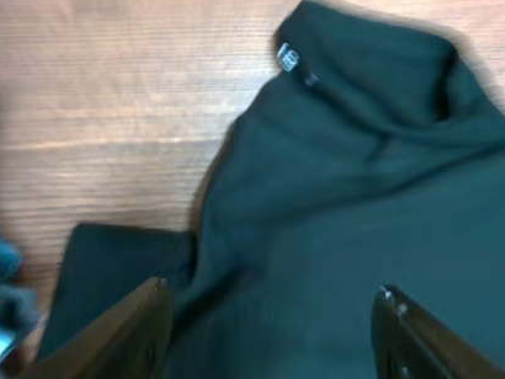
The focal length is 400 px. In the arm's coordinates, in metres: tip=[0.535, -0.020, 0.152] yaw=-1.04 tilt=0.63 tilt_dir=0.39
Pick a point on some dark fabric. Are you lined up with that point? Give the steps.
Dark fabric: pixel (116, 256)
Spot straight below the gripper: (246, 255)
Gap right in the image: about -0.076 m
Gap up in the image: about -0.002 m
Image right, in the arm's axes = (cos(yaw), sin(yaw)) = (cos(-1.04), sin(-1.04)) = (0.506, -0.862)
Image up, in the arm's axes = (-sin(yaw), cos(yaw)) = (0.862, 0.506)
Move = gap right * image right + gap up * image up = -0.076 * (0.506, -0.862) + (-0.002) * (0.862, 0.506) = (-0.040, 0.065) m
Target = tip + move = (0.535, -0.020) + (-0.040, 0.065) = (0.495, 0.045) m
Length of the move = sqrt((-0.040)^2 + 0.065^2) = 0.076 m
Lined up (within 0.02 m)? 0.076 >= 0.02, so no
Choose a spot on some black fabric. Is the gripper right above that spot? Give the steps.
Black fabric: pixel (384, 186)
Spot straight below the gripper: (246, 255)
Gap right in the image: about 0.089 m
Gap up in the image: about 0.044 m
Image right, in the arm's axes = (cos(yaw), sin(yaw)) = (cos(-1.04), sin(-1.04)) = (0.506, -0.862)
Image up, in the arm's axes = (-sin(yaw), cos(yaw)) = (0.862, 0.506)
Move = gap right * image right + gap up * image up = 0.089 * (0.506, -0.862) + 0.044 * (0.862, 0.506) = (0.083, -0.054) m
Target = tip + move = (0.535, -0.020) + (0.083, -0.054) = (0.618, -0.074) m
Length of the move = sqrt(0.083^2 + (-0.054)^2) = 0.099 m
Lined up (within 0.02 m)? 0.099 >= 0.02, so no
